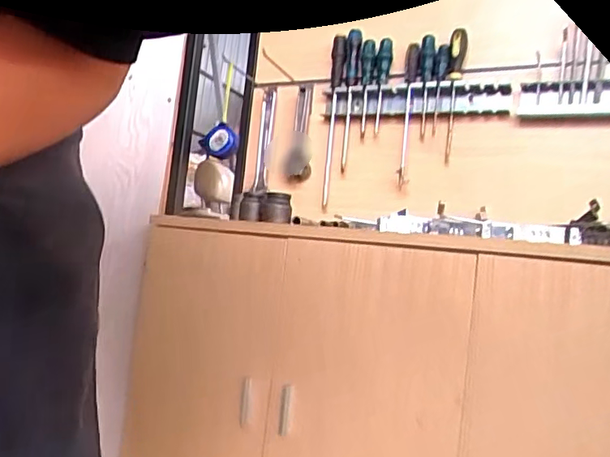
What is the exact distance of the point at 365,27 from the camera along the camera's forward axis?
1090 millimetres

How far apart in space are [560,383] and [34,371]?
638mm

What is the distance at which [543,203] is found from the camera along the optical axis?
855 mm

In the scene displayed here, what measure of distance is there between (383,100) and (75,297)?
87.3 cm

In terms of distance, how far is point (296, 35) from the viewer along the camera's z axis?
1152mm

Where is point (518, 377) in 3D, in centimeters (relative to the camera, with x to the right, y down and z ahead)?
(28.6, 19.9, 73.2)

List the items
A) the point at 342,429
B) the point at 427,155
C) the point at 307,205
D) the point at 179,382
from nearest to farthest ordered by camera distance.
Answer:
the point at 342,429 → the point at 179,382 → the point at 427,155 → the point at 307,205

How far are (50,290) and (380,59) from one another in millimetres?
917

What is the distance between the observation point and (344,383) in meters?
0.772

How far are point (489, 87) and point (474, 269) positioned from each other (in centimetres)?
42.4

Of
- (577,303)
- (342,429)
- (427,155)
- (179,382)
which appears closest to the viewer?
(577,303)

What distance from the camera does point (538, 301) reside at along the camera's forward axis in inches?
27.18

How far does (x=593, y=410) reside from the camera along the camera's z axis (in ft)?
2.181

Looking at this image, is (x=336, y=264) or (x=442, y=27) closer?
(x=336, y=264)

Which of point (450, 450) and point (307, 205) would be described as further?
point (307, 205)

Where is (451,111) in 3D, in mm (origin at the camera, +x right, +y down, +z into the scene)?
(271, -217, 1010)

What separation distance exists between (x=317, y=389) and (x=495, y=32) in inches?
27.16

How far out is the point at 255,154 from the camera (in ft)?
3.908

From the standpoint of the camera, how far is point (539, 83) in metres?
0.949

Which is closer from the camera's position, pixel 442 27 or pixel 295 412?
pixel 295 412

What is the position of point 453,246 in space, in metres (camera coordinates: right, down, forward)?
(0.203, 0.025, 0.749)

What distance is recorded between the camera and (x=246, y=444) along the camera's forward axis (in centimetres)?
83.8

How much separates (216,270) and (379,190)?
354 mm
